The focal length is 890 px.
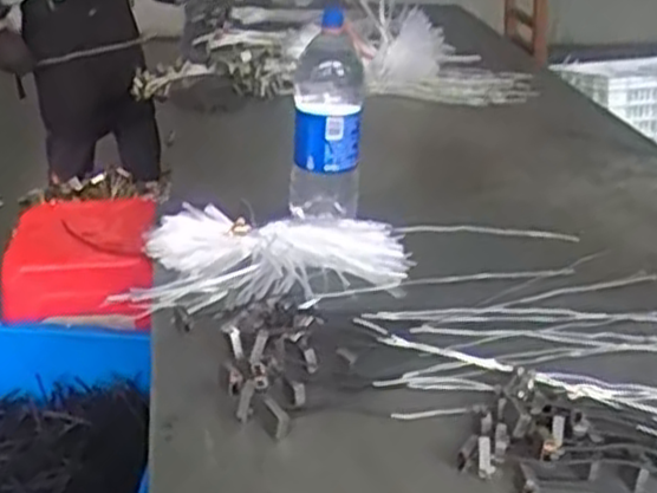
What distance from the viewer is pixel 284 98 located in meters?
2.044

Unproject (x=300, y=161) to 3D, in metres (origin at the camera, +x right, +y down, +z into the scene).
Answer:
(-0.043, -0.131, 1.372)

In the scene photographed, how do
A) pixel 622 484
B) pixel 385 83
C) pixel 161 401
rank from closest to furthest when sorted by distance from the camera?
pixel 622 484, pixel 161 401, pixel 385 83

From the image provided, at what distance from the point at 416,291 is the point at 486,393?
11.51 inches

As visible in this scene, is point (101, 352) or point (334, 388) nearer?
point (334, 388)

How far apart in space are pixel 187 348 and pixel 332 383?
0.633ft

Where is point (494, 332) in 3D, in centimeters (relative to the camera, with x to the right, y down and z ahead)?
(21.0, 10.9, 114.1)

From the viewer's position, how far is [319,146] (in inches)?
53.08

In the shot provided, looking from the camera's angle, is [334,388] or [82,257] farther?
[82,257]

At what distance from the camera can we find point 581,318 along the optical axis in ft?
3.840

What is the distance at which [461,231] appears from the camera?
57.76 inches

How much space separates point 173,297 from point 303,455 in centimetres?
35.5

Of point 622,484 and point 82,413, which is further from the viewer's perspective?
point 82,413

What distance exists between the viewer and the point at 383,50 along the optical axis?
2.401 m

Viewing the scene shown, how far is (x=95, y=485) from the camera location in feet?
4.199

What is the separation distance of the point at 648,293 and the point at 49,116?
194.1 centimetres

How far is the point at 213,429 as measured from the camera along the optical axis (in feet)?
3.053

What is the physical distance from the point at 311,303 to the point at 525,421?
0.348 m

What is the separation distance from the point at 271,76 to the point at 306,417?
1.344 meters

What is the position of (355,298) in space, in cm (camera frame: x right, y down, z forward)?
(3.4, 6.7, 115.9)

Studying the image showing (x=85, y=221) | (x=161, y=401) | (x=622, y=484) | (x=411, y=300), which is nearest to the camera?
(x=622, y=484)

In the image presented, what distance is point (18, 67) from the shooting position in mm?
2572

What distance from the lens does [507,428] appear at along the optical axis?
0.915 metres
